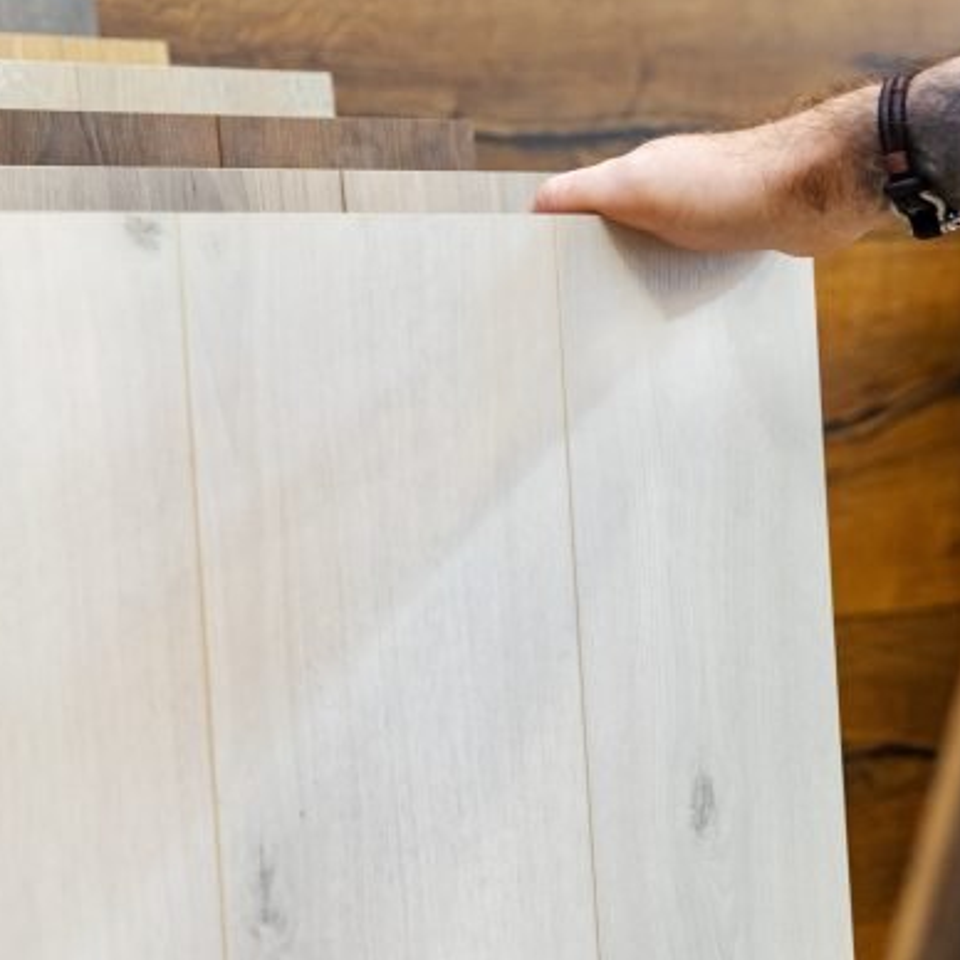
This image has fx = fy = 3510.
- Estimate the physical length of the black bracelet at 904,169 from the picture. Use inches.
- about 2.8 inches
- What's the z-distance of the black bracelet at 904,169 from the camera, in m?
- about 1.559 meters
